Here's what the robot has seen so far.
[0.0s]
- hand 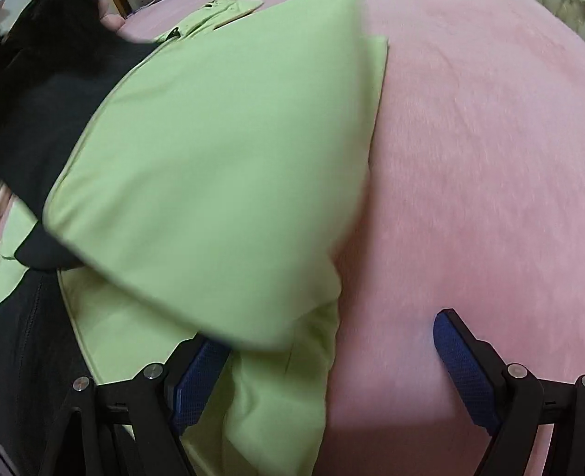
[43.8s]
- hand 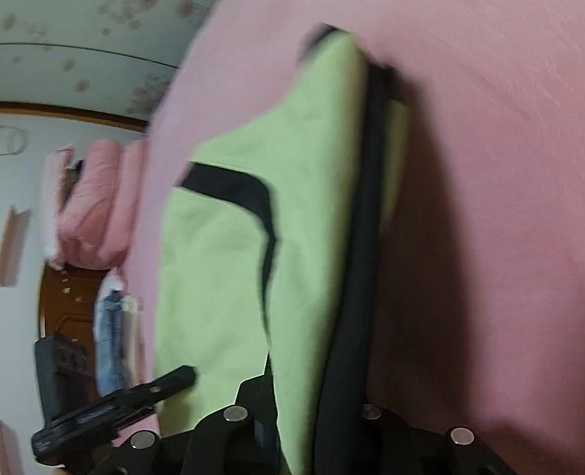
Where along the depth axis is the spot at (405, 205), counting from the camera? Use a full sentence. The camera sees the spot at (405, 205) at a depth of 5.0 in.
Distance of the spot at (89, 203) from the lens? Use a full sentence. The photo places the spot at (89, 203) at a depth of 52.7 in.
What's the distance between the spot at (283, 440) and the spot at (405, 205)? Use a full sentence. The segment joining the spot at (283, 440) and the spot at (405, 205) has a length of 4.1 in.
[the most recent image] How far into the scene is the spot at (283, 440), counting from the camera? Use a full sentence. The spot at (283, 440) lies at roughly 2.5 in from the camera.
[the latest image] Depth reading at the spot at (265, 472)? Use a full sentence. Measured from the camera, the spot at (265, 472) is 2.2 in away.
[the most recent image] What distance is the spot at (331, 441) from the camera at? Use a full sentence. The spot at (331, 441) appears at a camera distance of 2.3 in.
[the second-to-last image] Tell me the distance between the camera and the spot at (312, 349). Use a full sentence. The camera depth at the spot at (312, 349) is 4.3 in.
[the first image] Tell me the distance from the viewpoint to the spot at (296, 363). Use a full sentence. The spot at (296, 363) appears at a camera distance of 4.2 in.
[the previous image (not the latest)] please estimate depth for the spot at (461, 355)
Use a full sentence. The photo places the spot at (461, 355) at a depth of 3.2 in.
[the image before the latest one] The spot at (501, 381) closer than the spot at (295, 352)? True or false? true
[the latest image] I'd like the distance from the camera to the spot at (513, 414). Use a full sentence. The spot at (513, 414) lies at roughly 2.7 in from the camera.
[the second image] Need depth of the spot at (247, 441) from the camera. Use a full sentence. Along the camera's viewing axis, the spot at (247, 441) is 2.5 in out.
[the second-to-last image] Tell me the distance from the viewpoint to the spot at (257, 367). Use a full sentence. The distance from the camera to the spot at (257, 367) is 4.2 in.
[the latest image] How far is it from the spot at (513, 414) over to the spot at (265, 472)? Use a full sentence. Going straight from the spot at (513, 414) to the spot at (265, 472) covers 3.3 in.
